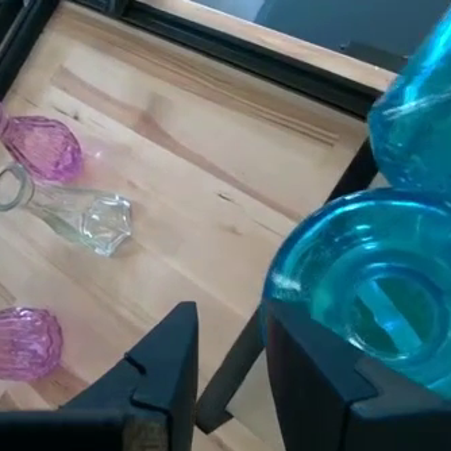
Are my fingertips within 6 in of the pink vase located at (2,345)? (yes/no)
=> No
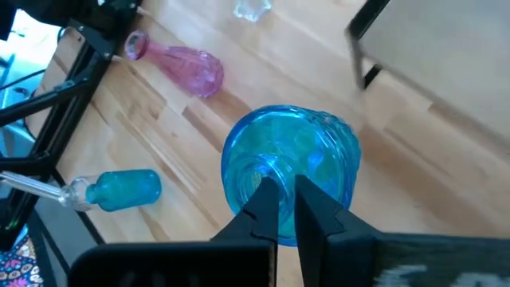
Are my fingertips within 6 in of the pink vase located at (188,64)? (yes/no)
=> No
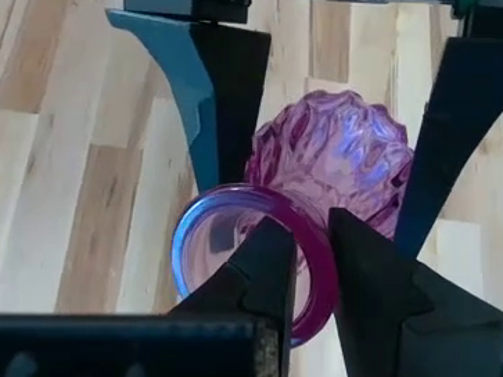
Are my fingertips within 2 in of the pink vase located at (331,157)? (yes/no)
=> Yes
